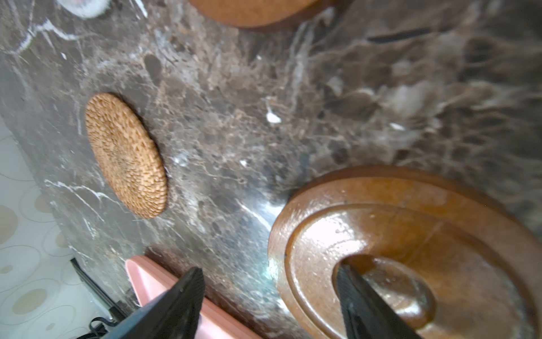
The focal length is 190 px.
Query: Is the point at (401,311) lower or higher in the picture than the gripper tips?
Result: Lower.
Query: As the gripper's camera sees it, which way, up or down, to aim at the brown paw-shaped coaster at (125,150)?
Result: Up.
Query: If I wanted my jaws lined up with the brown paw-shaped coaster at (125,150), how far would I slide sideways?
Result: Left 12.0 cm.
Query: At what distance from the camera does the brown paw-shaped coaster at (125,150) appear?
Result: ~15.8 cm.
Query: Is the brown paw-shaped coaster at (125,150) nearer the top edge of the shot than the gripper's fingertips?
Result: Yes.
